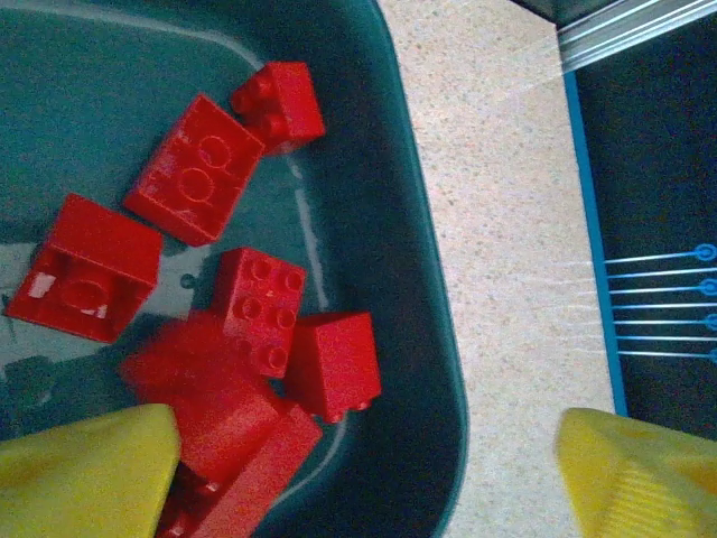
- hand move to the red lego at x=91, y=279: Left by 8.5 centimetres, up by 0.9 centimetres, forward by 4.8 centimetres
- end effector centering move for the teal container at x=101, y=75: Left by 9.8 centimetres, up by 6.4 centimetres
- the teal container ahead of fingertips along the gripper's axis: 10.5 centimetres
